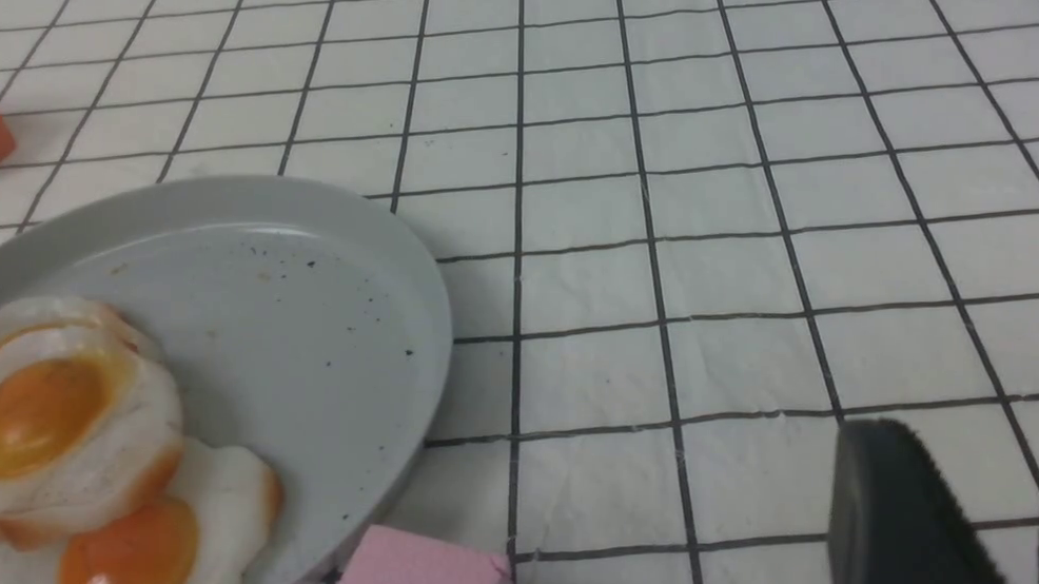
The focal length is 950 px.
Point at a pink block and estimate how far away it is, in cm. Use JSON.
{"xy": [417, 580], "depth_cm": 21.1}
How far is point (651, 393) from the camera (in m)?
0.29
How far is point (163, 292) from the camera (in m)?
0.33
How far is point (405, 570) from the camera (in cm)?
21.3
